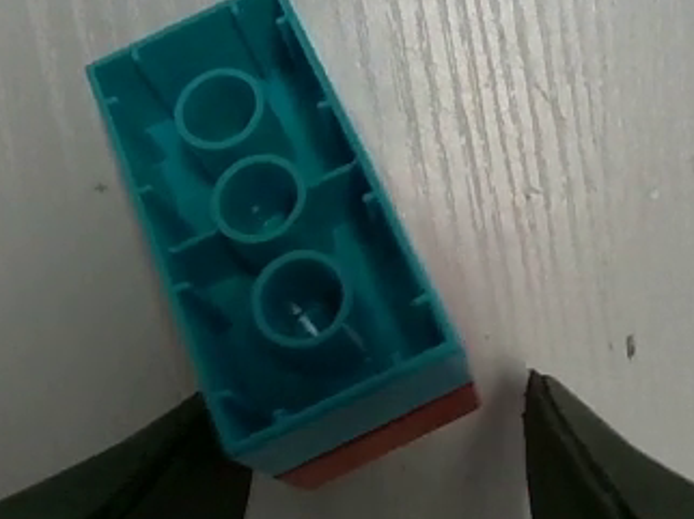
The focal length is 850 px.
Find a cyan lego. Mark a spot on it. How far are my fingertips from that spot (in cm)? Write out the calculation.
Where the fingertips would meet: pixel (387, 395), depth ~ 14.9 cm
Cyan lego: pixel (320, 332), depth ~ 11.0 cm
Forward = object depth - fingertip depth = 11.0 - 14.9 = -3.9 cm
Right of the fingertips ~ -0.7 cm
Down from the fingertips ~ -1.2 cm
Total distance = sqrt(forward**2 + right**2 + down**2) = sqrt((-3.9)**2 + (-0.7)**2 + (-1.2)**2) = 4.1 cm
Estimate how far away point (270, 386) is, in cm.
10.8
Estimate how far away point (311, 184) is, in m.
0.109
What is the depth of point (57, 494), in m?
0.092
